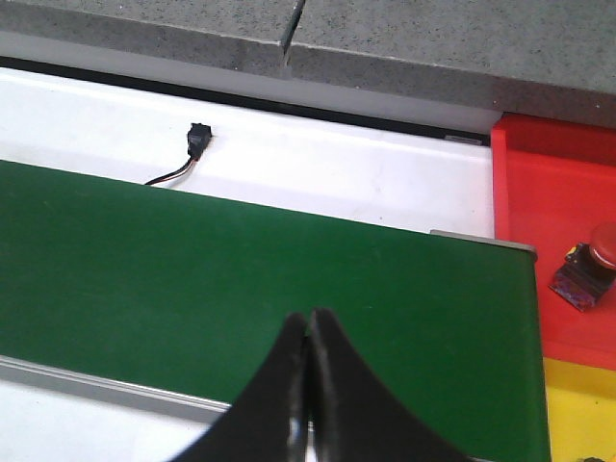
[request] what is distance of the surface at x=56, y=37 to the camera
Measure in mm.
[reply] 495
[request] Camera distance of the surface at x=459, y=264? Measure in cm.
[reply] 34.2
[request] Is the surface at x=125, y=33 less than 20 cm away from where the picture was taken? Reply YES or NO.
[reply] NO.
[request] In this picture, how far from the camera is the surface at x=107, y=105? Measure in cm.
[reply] 52.4
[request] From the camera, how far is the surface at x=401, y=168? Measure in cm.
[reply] 48.5
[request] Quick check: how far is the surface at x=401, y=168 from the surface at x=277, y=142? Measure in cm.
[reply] 13.2
